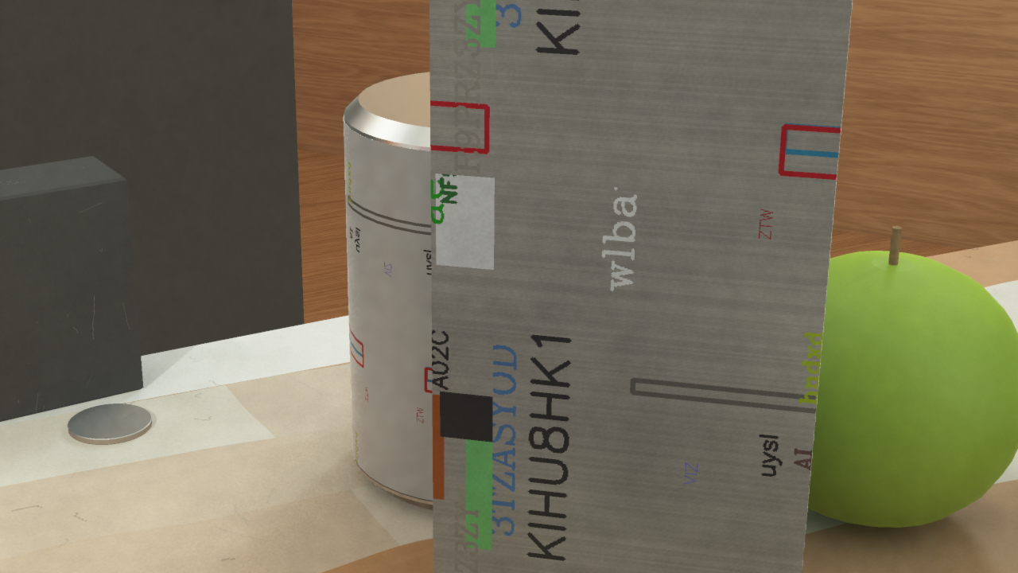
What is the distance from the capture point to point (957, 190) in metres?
2.98

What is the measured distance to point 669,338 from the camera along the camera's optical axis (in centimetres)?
35.8

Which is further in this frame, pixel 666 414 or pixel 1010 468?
pixel 1010 468

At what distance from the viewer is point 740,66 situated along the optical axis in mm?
333

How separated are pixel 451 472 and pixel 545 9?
0.11 m

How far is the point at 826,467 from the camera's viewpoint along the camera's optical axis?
0.41m

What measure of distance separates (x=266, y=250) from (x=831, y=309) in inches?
21.78

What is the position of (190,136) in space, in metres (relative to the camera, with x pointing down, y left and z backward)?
(-0.082, 0.174, -0.873)

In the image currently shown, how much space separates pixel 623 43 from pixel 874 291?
0.379 ft

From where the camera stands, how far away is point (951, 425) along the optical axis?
1.315 feet

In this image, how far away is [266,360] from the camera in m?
0.54

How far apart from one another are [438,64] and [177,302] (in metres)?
0.58

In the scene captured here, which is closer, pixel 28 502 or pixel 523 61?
pixel 523 61

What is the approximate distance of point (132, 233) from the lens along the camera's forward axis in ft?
2.87

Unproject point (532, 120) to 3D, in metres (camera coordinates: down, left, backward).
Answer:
(-0.036, -0.005, -0.347)

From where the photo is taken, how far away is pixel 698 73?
13.21 inches

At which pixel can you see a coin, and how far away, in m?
[110,424], 0.489 m
